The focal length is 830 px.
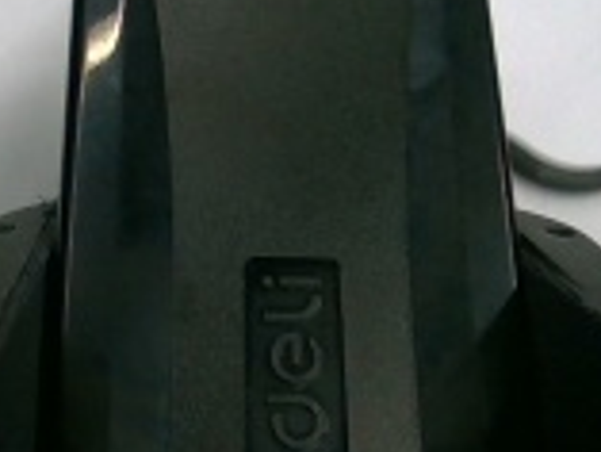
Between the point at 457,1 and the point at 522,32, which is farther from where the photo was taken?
the point at 522,32

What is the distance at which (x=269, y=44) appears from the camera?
86 millimetres

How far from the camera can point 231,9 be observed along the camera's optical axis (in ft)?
0.285

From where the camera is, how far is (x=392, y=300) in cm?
8.1

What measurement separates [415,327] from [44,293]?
3.6 centimetres

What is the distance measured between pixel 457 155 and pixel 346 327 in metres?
0.021

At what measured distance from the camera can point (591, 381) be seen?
0.238 feet

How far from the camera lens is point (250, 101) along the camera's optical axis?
84 millimetres

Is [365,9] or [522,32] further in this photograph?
[522,32]

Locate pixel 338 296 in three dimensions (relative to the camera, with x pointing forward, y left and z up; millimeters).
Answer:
(80, -3, -7)

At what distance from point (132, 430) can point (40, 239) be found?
0.87 inches

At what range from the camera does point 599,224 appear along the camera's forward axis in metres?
0.167

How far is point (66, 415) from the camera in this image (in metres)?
0.074

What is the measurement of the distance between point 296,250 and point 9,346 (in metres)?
0.028

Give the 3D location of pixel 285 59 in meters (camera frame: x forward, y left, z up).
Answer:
(0.086, 0.002, 0.017)

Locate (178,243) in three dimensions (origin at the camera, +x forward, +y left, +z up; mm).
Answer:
(79, 12, -2)

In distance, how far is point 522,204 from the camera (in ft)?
0.536

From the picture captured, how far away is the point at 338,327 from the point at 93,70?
3.5cm

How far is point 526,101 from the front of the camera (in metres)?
0.172

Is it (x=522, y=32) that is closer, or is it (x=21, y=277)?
(x=21, y=277)
